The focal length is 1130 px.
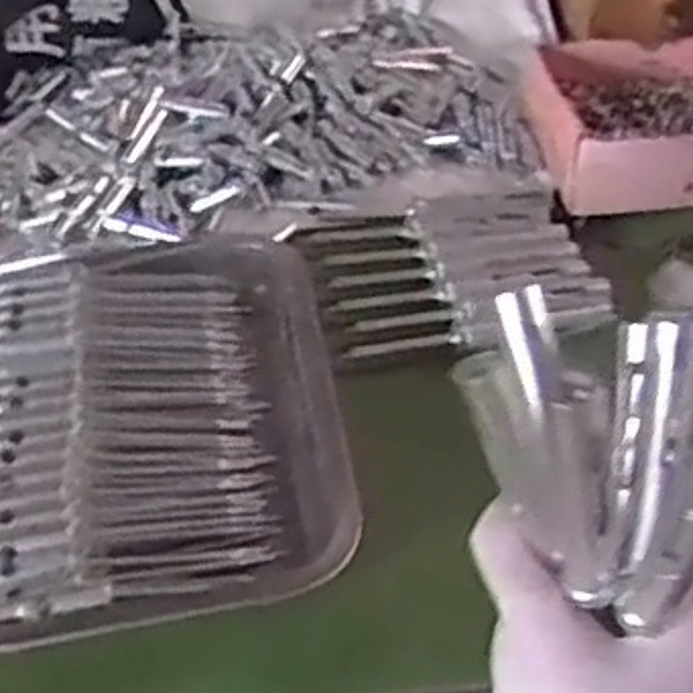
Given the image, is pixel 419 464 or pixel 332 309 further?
pixel 332 309

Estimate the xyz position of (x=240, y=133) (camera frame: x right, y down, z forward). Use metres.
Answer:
(-0.069, -0.139, 0.749)

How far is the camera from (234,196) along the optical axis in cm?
71.8

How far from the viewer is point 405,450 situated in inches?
22.05

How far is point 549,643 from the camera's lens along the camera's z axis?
14.44 inches

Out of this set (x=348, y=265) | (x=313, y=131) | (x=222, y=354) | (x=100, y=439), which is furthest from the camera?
(x=313, y=131)

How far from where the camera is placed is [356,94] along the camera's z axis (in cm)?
78.6

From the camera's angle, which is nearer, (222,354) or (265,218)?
(222,354)

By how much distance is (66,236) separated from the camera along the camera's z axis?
709 millimetres

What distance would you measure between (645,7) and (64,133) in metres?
0.45

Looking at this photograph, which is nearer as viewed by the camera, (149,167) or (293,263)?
(293,263)

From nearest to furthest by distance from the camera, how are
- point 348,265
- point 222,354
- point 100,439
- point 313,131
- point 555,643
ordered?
point 555,643, point 100,439, point 222,354, point 348,265, point 313,131

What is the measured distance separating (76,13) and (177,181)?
22.3cm

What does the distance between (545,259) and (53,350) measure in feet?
0.91

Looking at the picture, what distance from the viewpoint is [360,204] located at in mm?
721

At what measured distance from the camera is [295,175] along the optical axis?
73.4 cm

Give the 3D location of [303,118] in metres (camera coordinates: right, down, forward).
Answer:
(-0.028, -0.152, 0.765)

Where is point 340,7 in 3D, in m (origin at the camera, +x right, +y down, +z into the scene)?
(-0.004, -0.265, 0.897)

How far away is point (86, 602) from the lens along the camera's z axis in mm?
469

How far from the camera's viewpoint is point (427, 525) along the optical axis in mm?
537

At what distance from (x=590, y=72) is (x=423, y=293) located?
226mm

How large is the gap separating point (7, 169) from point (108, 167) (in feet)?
0.25

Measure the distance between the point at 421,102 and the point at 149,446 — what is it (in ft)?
1.19
